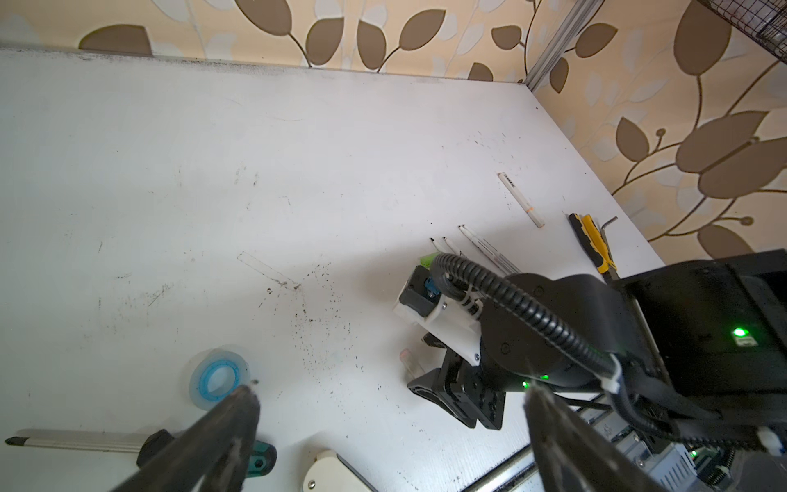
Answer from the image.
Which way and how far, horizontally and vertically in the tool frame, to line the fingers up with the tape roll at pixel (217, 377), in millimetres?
Left: 179 mm and down: 154 mm
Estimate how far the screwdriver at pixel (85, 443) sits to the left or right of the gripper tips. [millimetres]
Left: 266 mm
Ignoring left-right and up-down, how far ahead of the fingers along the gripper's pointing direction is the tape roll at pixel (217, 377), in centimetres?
Approx. 13.7 cm
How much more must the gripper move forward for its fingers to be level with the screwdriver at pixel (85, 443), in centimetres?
Approx. 8.3 cm
